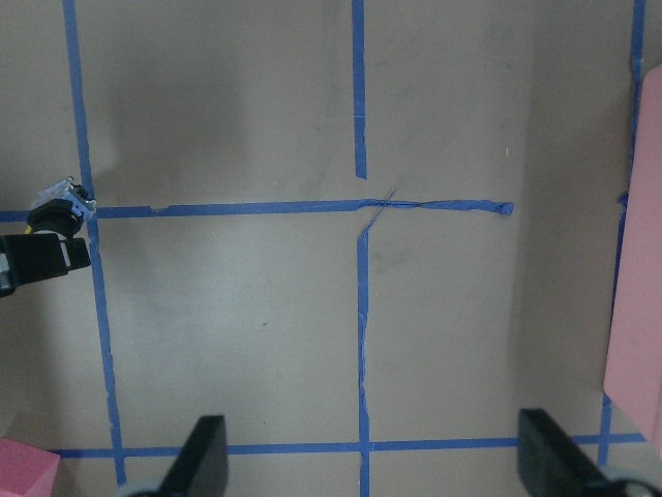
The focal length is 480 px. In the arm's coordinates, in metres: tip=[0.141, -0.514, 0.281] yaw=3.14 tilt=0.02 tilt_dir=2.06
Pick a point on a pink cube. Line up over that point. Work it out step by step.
Pink cube: at (28, 468)
Where the gripper would land: (346, 277)
Error right in the image ≈ -0.308 m
Error up in the image ≈ -0.176 m
Image right, in the arm's axes = (cos(yaw), sin(yaw)) = (cos(3.14), sin(3.14)) = (-1.000, 0.002)
Image up, in the arm's axes = (-sin(yaw), cos(yaw)) = (-0.002, -1.000)
Move = error right · image right + error up · image up = -0.308 · (-1.000, 0.002) + (-0.176) · (-0.002, -1.000) = (0.308, 0.175) m
New position = tip + move = (0.141, -0.514) + (0.308, 0.175) = (0.449, -0.339) m
Distance to move = √(0.308² + 0.175²) = 0.354 m
Already lined up (within 0.02 m)? 0.354 ≥ 0.02, so no
